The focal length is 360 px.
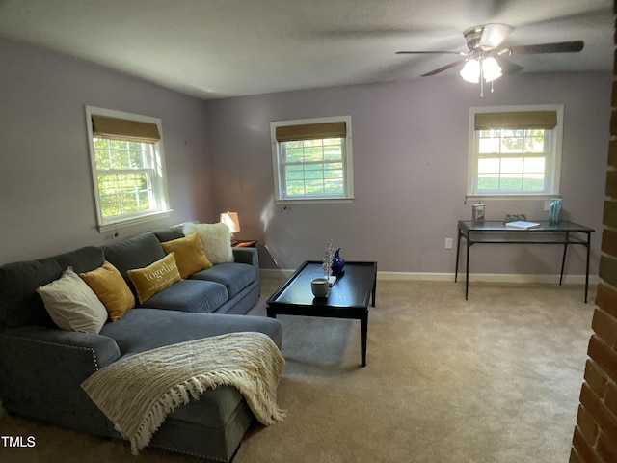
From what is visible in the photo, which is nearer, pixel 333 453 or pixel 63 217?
pixel 333 453

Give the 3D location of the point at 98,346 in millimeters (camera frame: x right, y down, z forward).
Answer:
(-1101, 605, 1910)

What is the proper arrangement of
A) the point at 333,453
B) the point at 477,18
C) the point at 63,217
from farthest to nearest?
the point at 63,217, the point at 477,18, the point at 333,453

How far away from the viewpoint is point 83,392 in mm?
1922

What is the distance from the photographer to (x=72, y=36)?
2441mm

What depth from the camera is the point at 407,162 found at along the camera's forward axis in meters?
4.27

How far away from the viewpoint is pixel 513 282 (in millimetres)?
4234

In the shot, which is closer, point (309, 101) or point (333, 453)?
point (333, 453)

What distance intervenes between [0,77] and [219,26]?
58.4 inches

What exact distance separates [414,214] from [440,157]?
2.34 feet

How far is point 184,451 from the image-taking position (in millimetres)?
1790

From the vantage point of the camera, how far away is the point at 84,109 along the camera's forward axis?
301 centimetres

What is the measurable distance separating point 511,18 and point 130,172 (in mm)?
3426

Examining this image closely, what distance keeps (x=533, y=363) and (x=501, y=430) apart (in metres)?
0.85

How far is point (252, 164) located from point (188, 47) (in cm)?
204

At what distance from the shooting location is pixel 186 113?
4.39m

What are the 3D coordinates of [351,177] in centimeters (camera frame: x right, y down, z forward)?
(52, -65, 441)

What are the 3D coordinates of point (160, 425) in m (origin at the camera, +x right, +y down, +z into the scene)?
(-0.72, 0.95, 1.77)

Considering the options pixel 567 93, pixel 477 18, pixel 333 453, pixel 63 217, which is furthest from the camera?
pixel 567 93

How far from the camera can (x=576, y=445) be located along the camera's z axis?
101cm

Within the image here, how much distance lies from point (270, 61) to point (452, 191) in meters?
2.48

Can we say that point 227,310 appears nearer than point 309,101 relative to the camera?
Yes

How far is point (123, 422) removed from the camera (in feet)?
5.87
